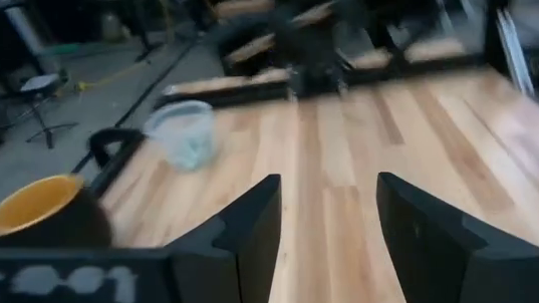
Q1. Which way should you move, and how far in each direction, so you point directly at the dark cup? Answer in centimeters.
A1. left: 27.0 and down: 14.0

Q2. How much further along its pointing direction must the tool tip go to reach the level of the dark cup? Answer in centimeters.
A2. 18.5

